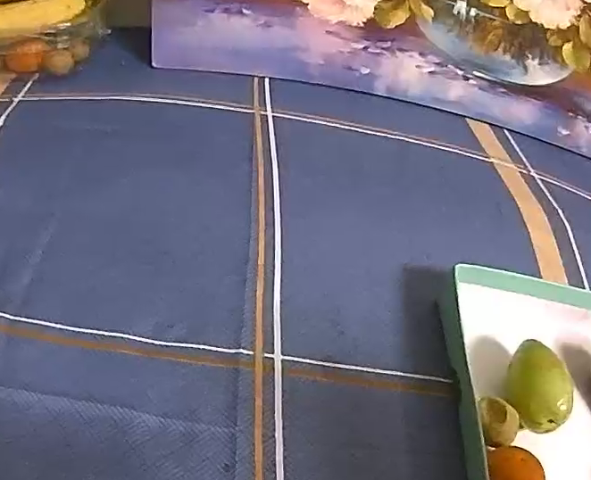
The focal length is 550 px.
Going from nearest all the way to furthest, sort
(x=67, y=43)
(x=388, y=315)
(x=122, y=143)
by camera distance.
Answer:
(x=388, y=315), (x=122, y=143), (x=67, y=43)

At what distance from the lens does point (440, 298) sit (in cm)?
32.4

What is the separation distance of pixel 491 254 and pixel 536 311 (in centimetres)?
5.1

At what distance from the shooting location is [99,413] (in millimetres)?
230

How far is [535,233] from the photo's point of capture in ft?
1.317

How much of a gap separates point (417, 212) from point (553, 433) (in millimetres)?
171

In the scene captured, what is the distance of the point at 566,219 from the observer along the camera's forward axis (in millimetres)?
431

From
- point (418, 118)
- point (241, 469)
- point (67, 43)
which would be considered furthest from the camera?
point (418, 118)

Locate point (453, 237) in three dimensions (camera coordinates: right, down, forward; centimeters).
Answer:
(11.0, -0.6, 37.3)

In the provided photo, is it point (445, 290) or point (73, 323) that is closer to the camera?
point (73, 323)

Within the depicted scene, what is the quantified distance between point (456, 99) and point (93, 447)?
17.74 inches

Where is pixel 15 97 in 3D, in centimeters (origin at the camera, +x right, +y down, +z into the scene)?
(-22.1, -13.2, 40.9)

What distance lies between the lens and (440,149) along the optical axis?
45.6cm

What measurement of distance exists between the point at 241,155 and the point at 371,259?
4.67 inches

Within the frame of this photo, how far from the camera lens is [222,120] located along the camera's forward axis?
0.416 metres

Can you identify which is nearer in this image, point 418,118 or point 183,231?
point 183,231

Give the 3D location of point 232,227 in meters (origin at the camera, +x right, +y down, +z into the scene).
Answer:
(-0.038, -0.008, 0.333)

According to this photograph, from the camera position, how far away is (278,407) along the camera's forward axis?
254mm

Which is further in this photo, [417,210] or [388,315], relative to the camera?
[417,210]

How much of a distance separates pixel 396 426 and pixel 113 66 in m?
0.389

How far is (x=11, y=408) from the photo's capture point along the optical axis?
220 mm

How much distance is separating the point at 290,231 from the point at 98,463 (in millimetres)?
183

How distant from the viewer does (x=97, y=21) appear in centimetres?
45.2
